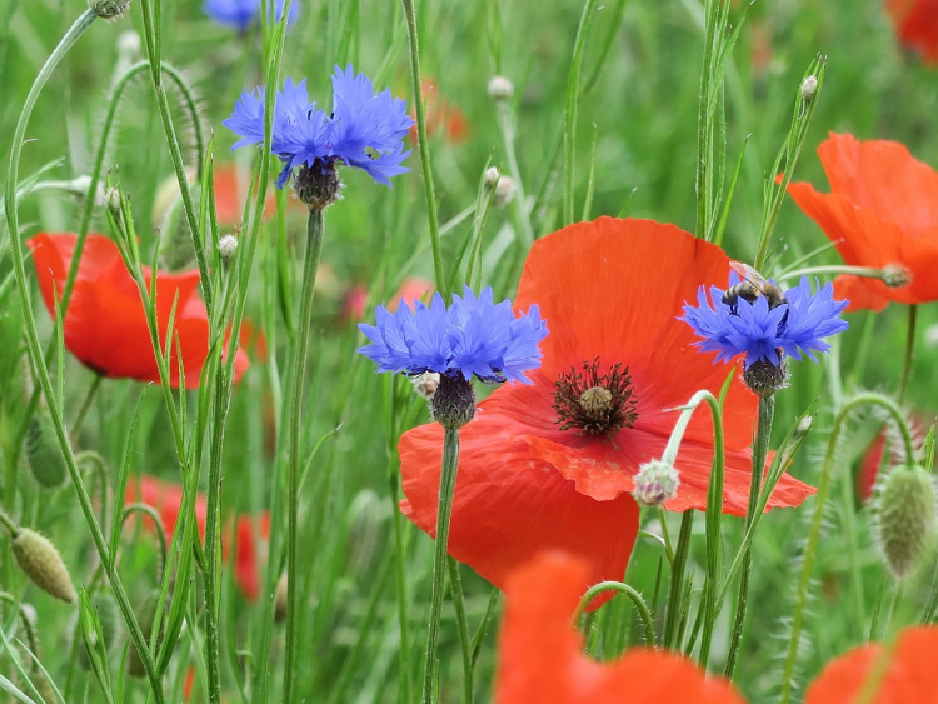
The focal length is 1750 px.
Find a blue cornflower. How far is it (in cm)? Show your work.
Pixel: (329, 134)
Edges: (224, 124), (404, 134)
Size in pixels = sqrt((404 - 224)^2 + (134 - 124)^2) = 180 px
Physical size: about 3.5 cm
Depth = focal length * physical size / size in pixels = 1750 * 3.5 / 180 = 34.0 cm
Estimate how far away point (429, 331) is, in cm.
31.2
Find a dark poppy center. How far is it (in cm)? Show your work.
Pixel: (595, 400)
Edges: (554, 398), (634, 402)
Size in pixels = sqrt((634 - 554)^2 + (402 - 398)^2) = 80 px
Physical size: about 1.7 cm
Depth = focal length * physical size / size in pixels = 1750 * 1.7 / 80 = 37.2 cm
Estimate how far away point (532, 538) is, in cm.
35.0
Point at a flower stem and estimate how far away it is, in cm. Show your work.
Pixel: (751, 515)
Edges: (731, 678), (768, 398)
Size in pixels = sqrt((768 - 731)^2 + (678 - 398)^2) = 282 px
Physical size: about 5.2 cm
Depth = focal length * physical size / size in pixels = 1750 * 5.2 / 282 = 32.3 cm
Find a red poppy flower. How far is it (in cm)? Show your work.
Pixel: (602, 458)
Edges: (482, 574), (699, 240)
Size in pixels = sqrt((699 - 482)^2 + (574 - 240)^2) = 398 px
Physical size: about 8.5 cm
Depth = focal length * physical size / size in pixels = 1750 * 8.5 / 398 = 37.4 cm
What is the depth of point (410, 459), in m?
0.357
